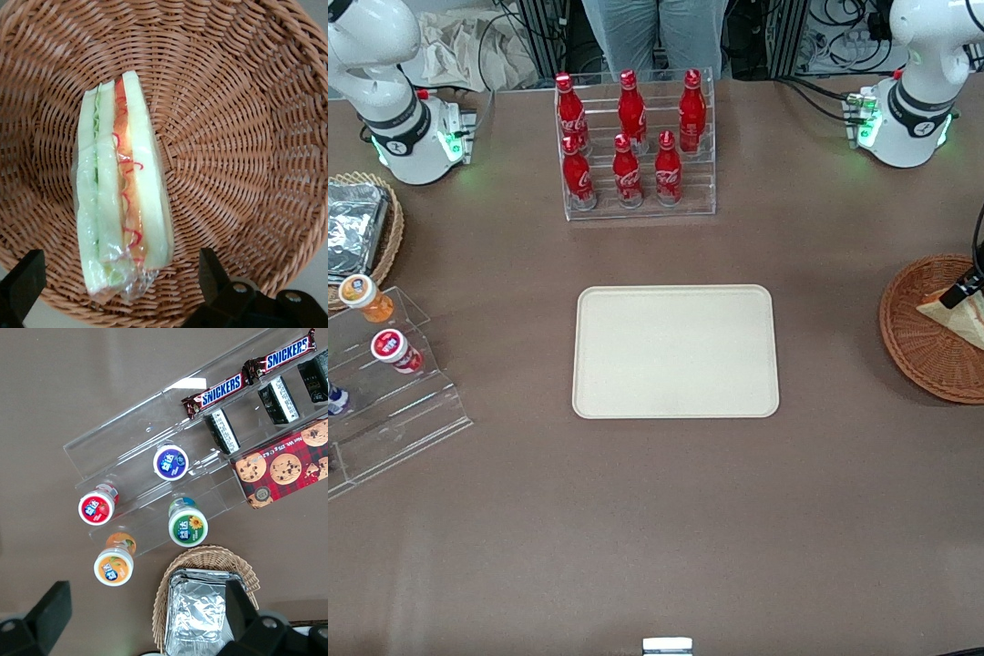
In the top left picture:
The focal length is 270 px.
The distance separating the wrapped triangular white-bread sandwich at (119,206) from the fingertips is 35 mm.
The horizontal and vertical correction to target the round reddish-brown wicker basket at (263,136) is 106 mm right and 67 mm up.
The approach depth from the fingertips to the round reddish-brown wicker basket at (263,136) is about 76 mm.
